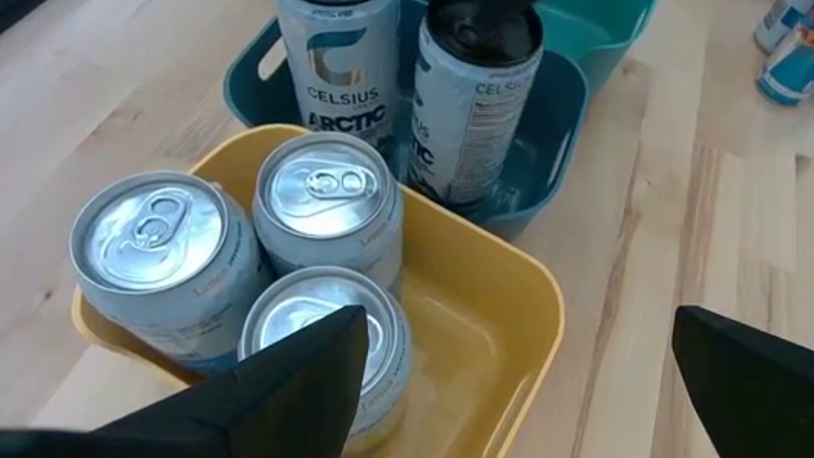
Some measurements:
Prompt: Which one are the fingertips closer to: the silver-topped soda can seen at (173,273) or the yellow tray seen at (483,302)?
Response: the silver-topped soda can

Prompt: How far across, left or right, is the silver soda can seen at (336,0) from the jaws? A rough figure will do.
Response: 8 cm left

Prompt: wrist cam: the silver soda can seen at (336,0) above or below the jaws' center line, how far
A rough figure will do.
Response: 8 cm up

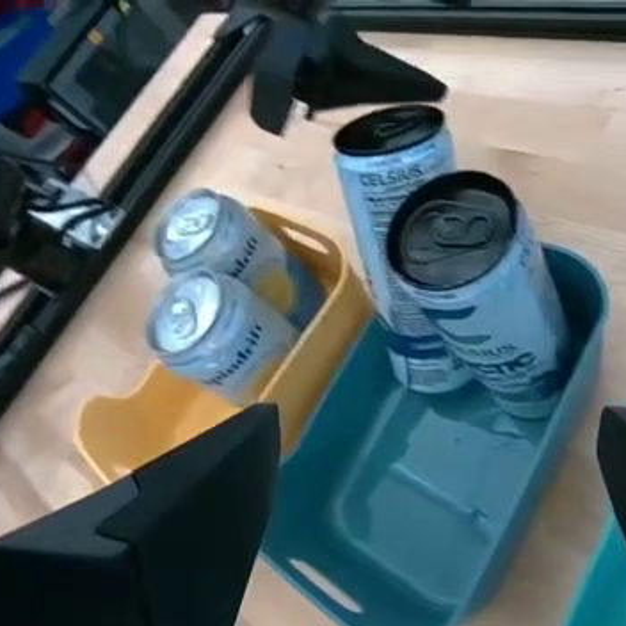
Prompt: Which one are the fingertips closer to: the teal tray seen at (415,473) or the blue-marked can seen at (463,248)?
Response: the blue-marked can

